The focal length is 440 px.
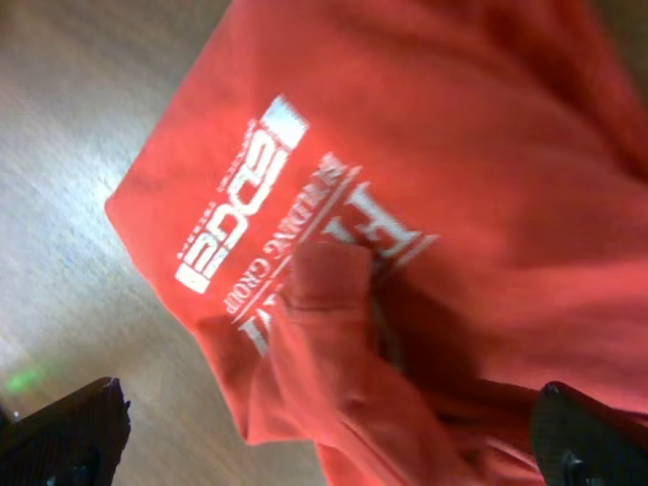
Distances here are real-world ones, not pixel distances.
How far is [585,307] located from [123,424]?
0.492ft

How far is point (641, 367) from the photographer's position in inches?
6.05

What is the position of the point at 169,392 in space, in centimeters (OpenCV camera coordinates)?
(-9.7, 9.3, 27.4)

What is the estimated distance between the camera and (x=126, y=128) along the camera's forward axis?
249 millimetres

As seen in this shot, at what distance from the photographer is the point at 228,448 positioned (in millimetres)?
263

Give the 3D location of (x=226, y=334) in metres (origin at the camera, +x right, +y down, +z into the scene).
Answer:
(-0.048, 0.044, 0.215)

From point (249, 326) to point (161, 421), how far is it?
12.7 centimetres

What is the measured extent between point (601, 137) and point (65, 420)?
16.6 cm

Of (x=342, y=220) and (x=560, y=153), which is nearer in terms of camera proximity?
(x=560, y=153)

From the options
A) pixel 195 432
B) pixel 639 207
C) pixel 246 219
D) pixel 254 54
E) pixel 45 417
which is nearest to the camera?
pixel 45 417

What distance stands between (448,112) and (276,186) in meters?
0.073

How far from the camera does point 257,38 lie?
163 mm

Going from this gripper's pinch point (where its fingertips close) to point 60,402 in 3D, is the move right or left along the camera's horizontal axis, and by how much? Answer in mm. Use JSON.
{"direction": "left", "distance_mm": 48}

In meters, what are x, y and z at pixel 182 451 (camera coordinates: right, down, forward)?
(-0.090, 0.133, 0.280)

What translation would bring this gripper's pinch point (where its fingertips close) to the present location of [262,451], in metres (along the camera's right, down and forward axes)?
(-0.036, 0.085, 0.157)

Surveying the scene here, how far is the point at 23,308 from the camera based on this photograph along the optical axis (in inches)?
12.66

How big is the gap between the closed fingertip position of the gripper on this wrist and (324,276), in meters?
0.073

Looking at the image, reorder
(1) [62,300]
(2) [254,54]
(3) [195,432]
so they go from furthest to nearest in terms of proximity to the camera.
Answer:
(1) [62,300] → (3) [195,432] → (2) [254,54]

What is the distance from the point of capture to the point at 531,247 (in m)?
0.150

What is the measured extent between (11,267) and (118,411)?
29.0 centimetres

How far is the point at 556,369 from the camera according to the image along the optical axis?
0.540ft

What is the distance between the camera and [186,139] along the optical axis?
193mm

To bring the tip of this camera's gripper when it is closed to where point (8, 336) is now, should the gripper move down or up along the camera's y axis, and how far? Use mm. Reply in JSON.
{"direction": "down", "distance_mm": 37}

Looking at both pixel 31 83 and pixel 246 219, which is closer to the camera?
pixel 246 219

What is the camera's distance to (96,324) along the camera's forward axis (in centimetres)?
29.1

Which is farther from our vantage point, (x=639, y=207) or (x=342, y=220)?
(x=342, y=220)

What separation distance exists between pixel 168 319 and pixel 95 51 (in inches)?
6.28
